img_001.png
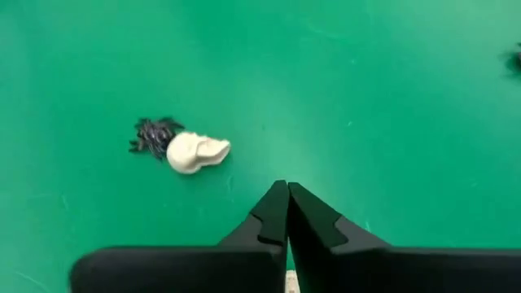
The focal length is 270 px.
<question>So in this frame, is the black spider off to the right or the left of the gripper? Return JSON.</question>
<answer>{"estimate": "left"}</answer>
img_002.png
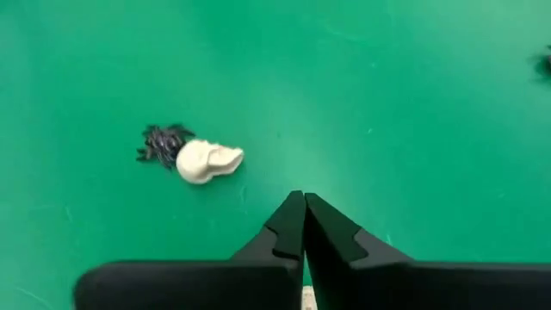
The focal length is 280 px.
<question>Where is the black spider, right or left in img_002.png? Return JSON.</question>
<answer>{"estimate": "left"}</answer>
